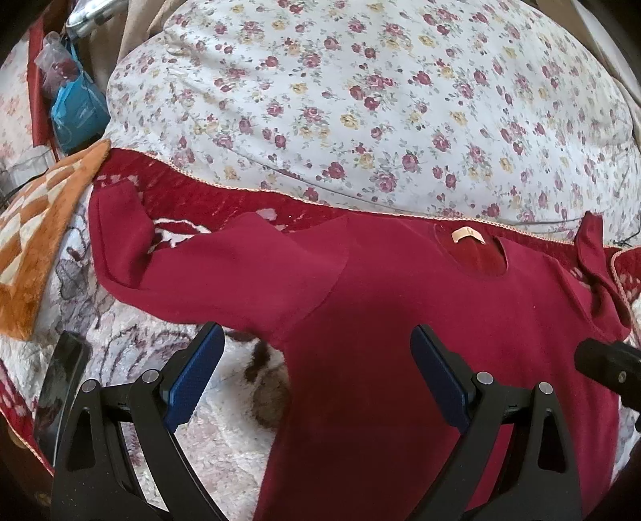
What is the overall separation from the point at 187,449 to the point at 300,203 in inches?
13.09

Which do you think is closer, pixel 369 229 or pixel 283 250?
pixel 283 250

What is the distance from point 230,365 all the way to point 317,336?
68 millimetres

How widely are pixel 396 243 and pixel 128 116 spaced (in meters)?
0.645

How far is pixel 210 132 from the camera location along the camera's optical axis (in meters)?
0.350

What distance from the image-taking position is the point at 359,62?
0.288m

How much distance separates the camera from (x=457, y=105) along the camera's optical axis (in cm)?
27.7

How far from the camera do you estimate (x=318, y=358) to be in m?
0.150

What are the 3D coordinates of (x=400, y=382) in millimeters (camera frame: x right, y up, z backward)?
(53, -76, -139)

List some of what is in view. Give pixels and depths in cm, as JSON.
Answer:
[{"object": "pale patterned blanket", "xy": [208, 433], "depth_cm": 12.2}, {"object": "floral pillow", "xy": [361, 104], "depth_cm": 30.8}]

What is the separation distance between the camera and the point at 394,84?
0.286 metres

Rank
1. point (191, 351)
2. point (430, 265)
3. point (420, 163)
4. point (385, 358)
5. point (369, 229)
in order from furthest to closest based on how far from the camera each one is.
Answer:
point (420, 163), point (369, 229), point (430, 265), point (385, 358), point (191, 351)

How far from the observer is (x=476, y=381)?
0.214ft

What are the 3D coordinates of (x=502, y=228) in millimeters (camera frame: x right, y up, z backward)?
(298, 55, -315)

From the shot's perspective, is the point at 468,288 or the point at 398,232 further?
the point at 398,232

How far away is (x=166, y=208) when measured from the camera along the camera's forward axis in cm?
32.5

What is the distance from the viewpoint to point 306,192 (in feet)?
1.211

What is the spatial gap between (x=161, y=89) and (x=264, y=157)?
0.318 meters
